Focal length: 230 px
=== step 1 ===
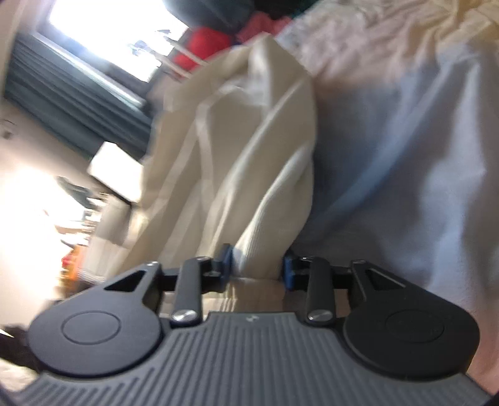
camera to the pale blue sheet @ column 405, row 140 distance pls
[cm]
About 14.9 cm.
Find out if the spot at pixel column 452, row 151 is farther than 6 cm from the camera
yep
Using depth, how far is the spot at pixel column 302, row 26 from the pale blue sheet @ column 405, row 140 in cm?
Close to 42.9 cm.
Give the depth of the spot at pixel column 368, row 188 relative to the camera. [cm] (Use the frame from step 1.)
The camera is 16.1 cm from the spot at pixel column 368, row 188.
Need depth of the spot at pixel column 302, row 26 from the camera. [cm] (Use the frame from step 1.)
That's 40.8 cm.
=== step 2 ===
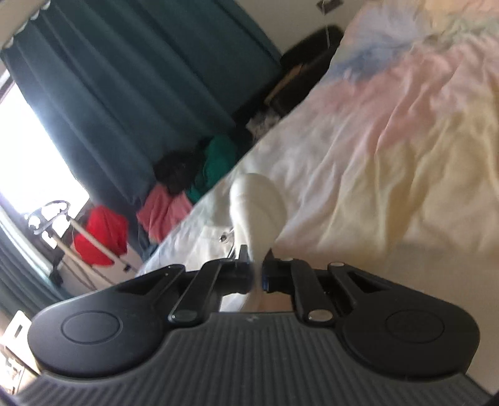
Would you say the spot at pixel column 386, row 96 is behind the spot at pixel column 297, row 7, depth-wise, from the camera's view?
nope
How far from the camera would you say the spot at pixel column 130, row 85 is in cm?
Roughly 116.4 cm.
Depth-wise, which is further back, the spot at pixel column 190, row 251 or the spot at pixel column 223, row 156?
The spot at pixel column 223, row 156, it's more distant.
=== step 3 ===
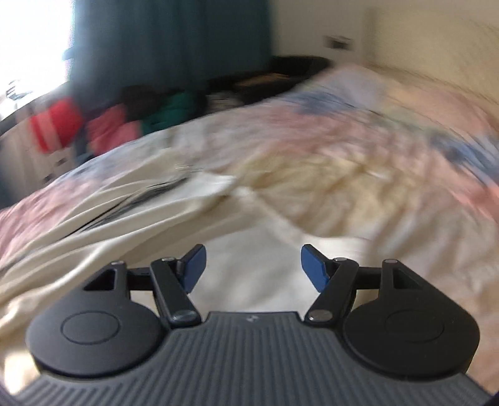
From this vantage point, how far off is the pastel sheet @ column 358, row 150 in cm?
It's 41.9 cm away.
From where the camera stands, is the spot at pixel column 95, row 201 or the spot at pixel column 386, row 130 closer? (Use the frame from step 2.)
the spot at pixel column 386, row 130
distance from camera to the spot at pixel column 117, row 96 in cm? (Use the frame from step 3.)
Roughly 119.0 cm from the viewpoint.
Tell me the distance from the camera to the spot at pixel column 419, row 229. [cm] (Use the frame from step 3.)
Looks like 23.4 cm.
